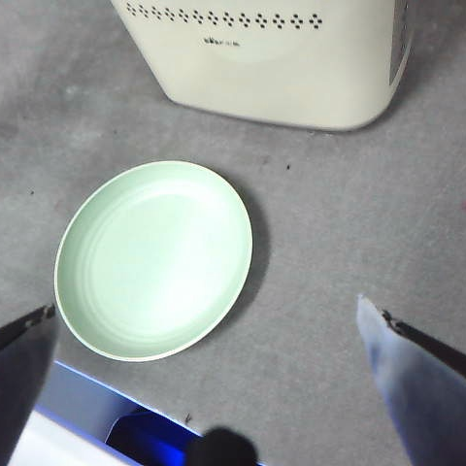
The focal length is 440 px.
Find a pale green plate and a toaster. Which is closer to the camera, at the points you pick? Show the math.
Pale green plate: pixel (152, 262), depth ≈ 42.5 cm
Toaster: pixel (310, 63), depth ≈ 34.2 cm
Comparison: 34.2 < 42.5
Closer to the camera: toaster
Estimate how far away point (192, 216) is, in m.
0.432
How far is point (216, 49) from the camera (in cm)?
36.5
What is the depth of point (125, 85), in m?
0.542
